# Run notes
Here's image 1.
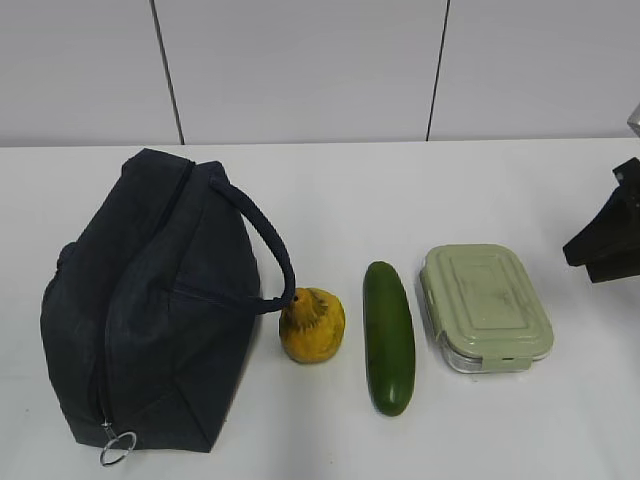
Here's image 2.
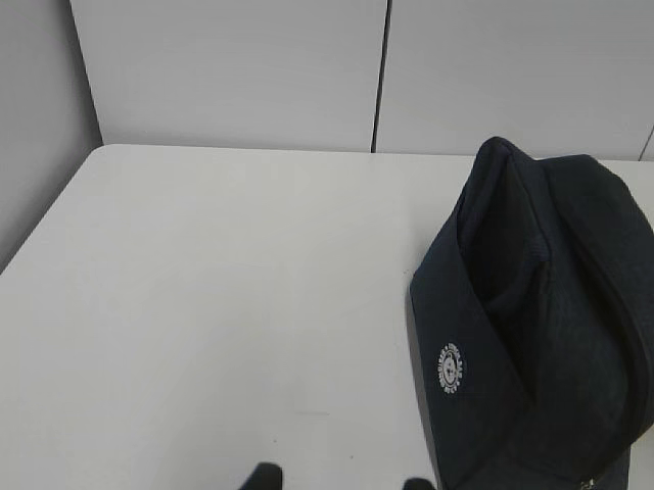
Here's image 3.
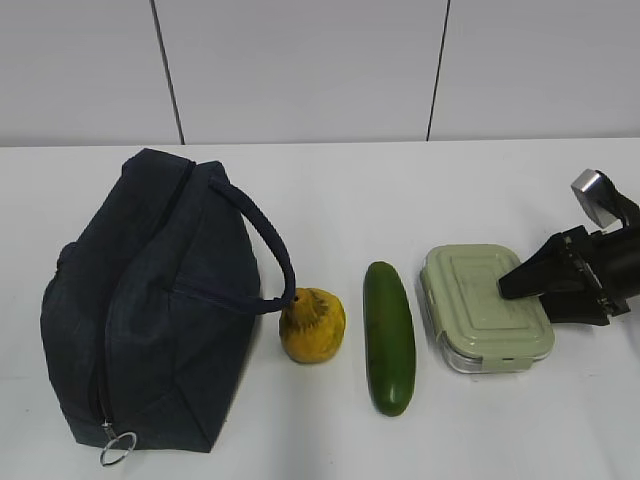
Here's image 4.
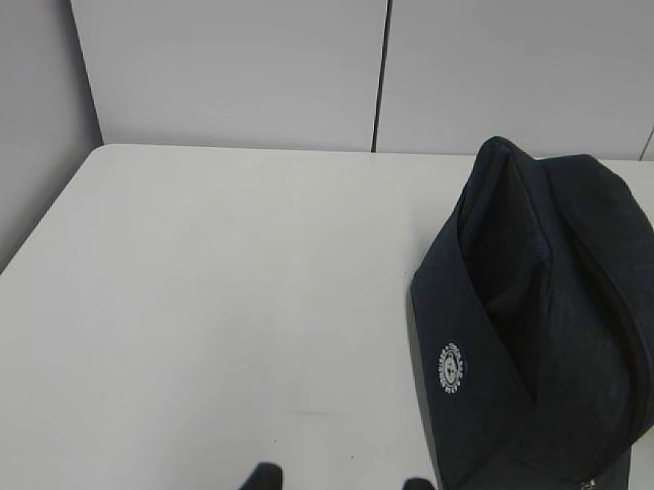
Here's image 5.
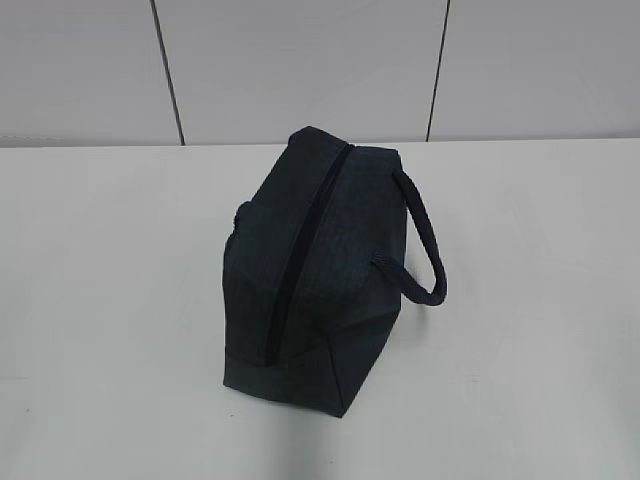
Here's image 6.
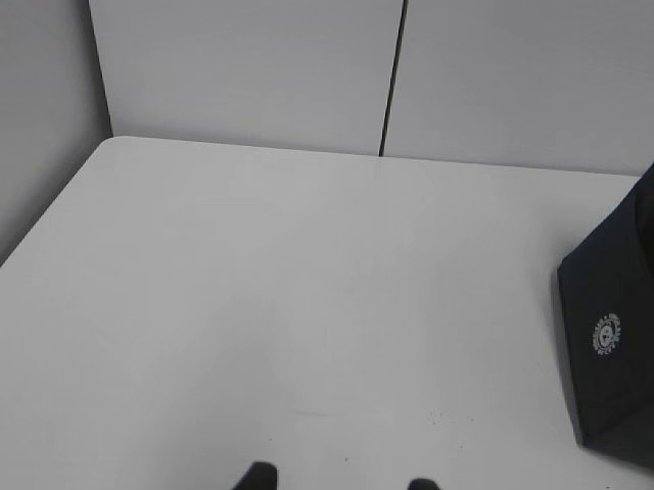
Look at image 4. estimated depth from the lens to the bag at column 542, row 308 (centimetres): 28.6
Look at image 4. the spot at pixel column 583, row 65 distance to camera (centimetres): 59.7
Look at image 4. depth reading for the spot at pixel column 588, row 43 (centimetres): 57.9
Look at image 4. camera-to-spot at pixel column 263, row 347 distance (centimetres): 42.4
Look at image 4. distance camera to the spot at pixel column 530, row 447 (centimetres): 29.1
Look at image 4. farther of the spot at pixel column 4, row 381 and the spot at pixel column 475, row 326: spot at pixel column 4, row 381
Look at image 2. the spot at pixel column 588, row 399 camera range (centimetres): 26.3
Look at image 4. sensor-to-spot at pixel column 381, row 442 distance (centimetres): 37.1
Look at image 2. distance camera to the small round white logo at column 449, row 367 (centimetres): 36.0
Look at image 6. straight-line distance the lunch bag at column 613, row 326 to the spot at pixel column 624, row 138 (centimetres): 32.1
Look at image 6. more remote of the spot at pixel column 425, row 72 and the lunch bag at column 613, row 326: spot at pixel column 425, row 72
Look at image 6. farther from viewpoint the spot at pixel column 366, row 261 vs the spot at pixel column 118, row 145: spot at pixel column 118, row 145
